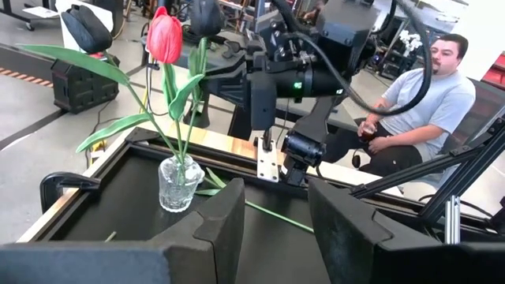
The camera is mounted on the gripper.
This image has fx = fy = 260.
Q: Please find the distance between the dark tulip at x=91, y=35 and the gripper's fingertips.
a. 25.4 cm
b. 12.0 cm
A: a. 25.4 cm
Q: How far ahead of the fingertips, along the approach axis, is the red tulip at x=166, y=30?
a. 16.1 cm
b. 70.8 cm
c. 33.7 cm
A: a. 16.1 cm
Q: am i left of the red tulip at x=166, y=30
a. Yes
b. No
A: b. No
Q: Camera frame question: should the TCP go up or down to point at the red tulip at x=166, y=30?
a. up
b. down
A: a. up
